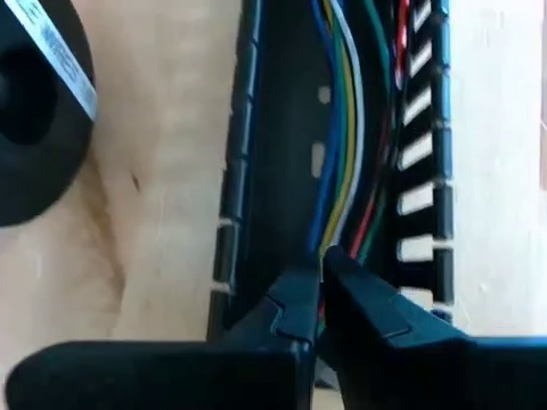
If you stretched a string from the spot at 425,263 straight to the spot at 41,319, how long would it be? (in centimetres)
12.6 cm
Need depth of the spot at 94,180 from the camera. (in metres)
0.132 m
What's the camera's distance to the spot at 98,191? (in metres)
0.132 m
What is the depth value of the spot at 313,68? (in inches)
5.5 in
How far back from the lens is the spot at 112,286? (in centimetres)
12.7 cm
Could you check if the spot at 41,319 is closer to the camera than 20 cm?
yep
